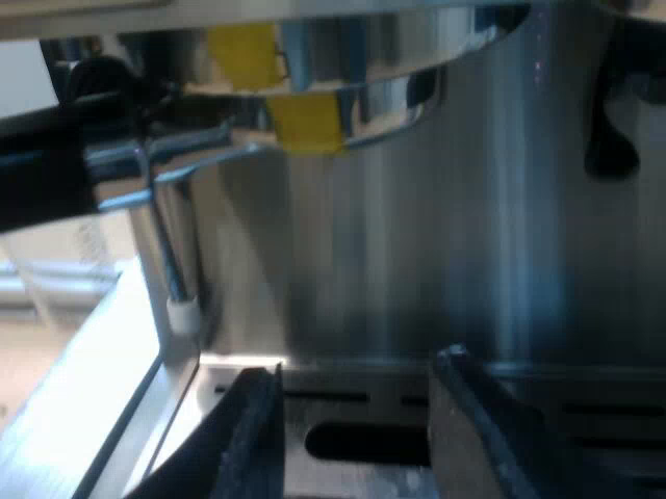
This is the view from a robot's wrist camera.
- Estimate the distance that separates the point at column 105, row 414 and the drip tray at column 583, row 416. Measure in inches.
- 8 inches.
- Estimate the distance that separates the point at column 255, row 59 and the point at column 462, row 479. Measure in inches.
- 3 inches.
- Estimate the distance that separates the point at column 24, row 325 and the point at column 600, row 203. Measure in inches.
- 14 inches.
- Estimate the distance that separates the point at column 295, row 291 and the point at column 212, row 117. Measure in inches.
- 4 inches.
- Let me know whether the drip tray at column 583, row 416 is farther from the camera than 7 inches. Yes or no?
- Yes.
